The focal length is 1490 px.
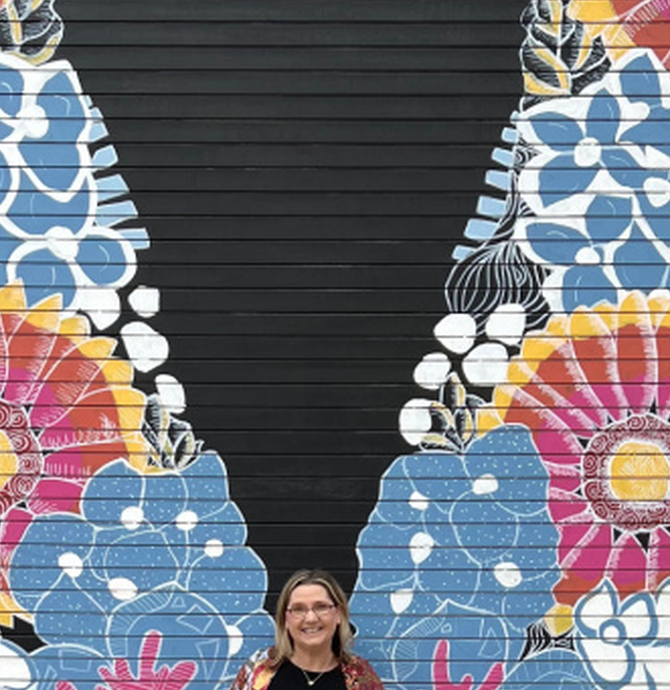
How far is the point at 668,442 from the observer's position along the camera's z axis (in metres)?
5.05

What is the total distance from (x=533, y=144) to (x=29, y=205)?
1.71m

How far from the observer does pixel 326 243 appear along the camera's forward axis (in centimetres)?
511

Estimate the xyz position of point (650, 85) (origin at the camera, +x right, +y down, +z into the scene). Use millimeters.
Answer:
(1060, -864, 5168)

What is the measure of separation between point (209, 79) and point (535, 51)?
1108 mm

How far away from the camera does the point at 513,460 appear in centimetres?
503

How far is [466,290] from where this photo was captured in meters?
5.09

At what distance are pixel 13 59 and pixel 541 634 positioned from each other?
8.65 ft

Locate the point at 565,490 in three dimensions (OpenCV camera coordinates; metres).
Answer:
(0.78, 0.49, 5.02)

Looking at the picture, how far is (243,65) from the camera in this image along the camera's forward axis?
5181 mm

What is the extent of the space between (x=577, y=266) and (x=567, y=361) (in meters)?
0.32

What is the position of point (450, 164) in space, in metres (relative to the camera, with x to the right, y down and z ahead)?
(0.39, -0.60, 5.13)

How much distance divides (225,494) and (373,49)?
1592mm

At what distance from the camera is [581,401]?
5.05 metres

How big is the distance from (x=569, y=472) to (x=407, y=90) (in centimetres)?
140

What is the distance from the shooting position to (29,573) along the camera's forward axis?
4939 millimetres

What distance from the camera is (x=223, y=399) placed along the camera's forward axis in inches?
198

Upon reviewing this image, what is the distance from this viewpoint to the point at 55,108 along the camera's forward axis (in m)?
5.12
